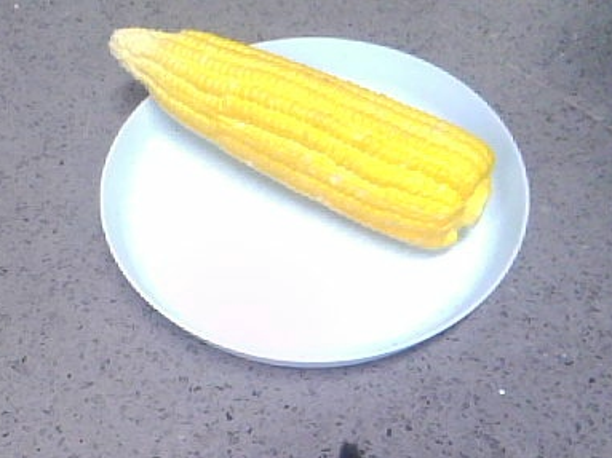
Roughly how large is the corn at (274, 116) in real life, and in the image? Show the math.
Real size ~ 18.4 cm
Opposite edges: (110, 47), (483, 206)
Size in pixels = sqrt((483 - 110)**2 + (206 - 47)**2) = 405 px
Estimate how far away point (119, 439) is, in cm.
30.5
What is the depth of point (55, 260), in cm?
35.3
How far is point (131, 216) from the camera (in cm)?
34.9
